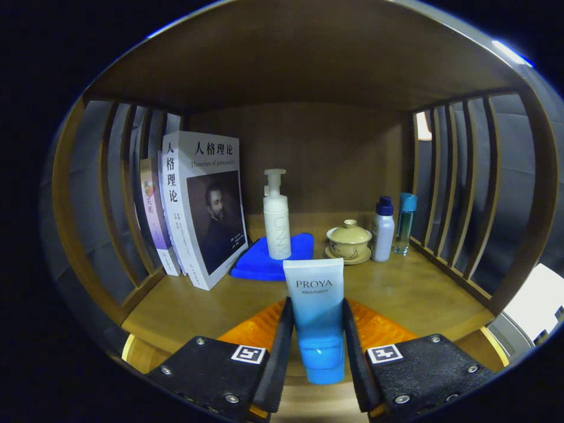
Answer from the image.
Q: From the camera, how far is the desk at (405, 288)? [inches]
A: Its depth is about 8.8 in.
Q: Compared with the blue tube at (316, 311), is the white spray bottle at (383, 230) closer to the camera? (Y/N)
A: N
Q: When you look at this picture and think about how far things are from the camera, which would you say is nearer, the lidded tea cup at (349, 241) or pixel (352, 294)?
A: pixel (352, 294)
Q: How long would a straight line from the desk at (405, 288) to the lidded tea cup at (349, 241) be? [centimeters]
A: It comes to 12.7 cm.
